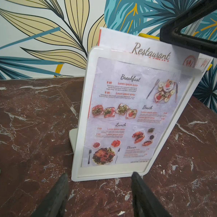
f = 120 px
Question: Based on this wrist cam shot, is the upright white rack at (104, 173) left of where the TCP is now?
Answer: No.

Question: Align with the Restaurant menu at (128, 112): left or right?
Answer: Right.

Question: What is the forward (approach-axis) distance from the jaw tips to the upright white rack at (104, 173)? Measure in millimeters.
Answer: 96 millimeters.

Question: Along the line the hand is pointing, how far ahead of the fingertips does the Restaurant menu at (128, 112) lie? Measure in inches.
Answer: 3.7 inches.

